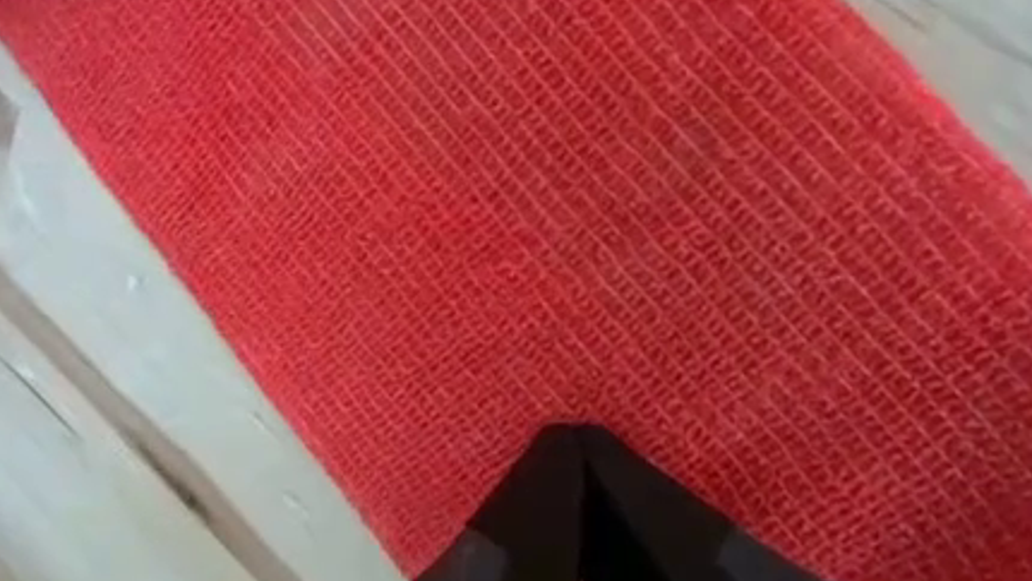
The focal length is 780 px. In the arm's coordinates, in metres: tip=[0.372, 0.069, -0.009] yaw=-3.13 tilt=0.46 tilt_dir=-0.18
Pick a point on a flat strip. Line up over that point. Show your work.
Flat strip: at (735, 375)
Where the gripper would land: (584, 459)
Gap right in the picture ≈ 0.020 m
Gap up in the picture ≈ 0.015 m
Picture right, in the arm's axes = (cos(yaw), sin(yaw)) = (cos(-3.13), sin(-3.13)) = (-1.000, -0.012)
Picture up, in the arm's axes = (-sin(yaw), cos(yaw)) = (0.012, -1.000)
Move = gap right * picture right + gap up * picture up = 0.020 * (-1.000, -0.012) + 0.015 * (0.012, -1.000) = (-0.020, -0.015) m
Target = tip + move = (0.372, 0.069) + (-0.020, -0.015) = (0.352, 0.054) m
Distance to move = sqrt((-0.020)^2 + (-0.015)^2) = 0.025 m
Lined up before moving (within 0.02 m)? 0.025 >= 0.02, so no
